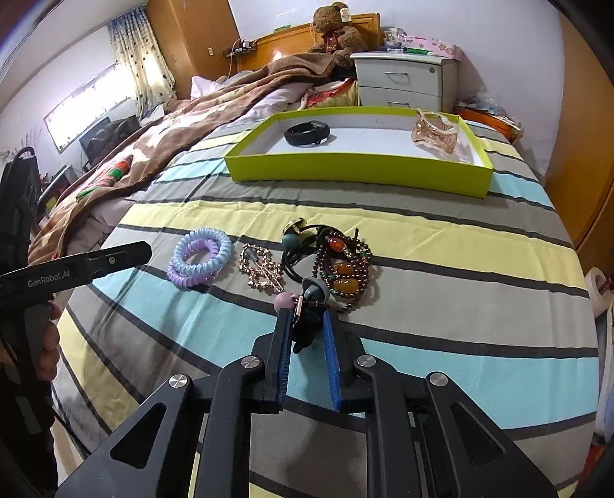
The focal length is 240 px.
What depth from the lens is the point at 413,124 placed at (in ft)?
0.868

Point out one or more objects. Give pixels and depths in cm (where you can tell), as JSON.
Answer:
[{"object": "black band", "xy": [307, 134]}, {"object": "lime-green tray", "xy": [357, 169], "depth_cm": 20.0}, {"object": "dark bead bracelet", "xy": [344, 268]}, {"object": "gold chain clip", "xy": [261, 268]}, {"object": "pink ball", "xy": [284, 302]}]

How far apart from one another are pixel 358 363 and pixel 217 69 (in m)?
2.421

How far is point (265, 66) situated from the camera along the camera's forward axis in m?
1.012

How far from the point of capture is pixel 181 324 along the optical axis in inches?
6.06

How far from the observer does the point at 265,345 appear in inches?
3.52

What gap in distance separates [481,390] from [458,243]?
4.16 inches

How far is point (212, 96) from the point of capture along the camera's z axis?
114.6 centimetres

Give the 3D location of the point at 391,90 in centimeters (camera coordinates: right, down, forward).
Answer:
(36.4, -70.4, 76.6)

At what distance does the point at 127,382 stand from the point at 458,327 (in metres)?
0.237

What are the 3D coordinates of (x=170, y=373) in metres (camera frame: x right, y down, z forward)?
(-0.093, 0.080, 0.129)

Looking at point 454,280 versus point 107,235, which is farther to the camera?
point 107,235

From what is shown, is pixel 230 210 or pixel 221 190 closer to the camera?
pixel 230 210

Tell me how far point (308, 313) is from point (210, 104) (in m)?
1.442

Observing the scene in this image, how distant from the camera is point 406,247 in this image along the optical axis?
15.7 cm

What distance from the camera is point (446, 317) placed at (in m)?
0.120

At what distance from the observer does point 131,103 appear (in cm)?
160.7

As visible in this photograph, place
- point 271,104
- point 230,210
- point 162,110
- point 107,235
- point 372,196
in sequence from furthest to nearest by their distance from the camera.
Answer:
point 162,110
point 271,104
point 107,235
point 230,210
point 372,196
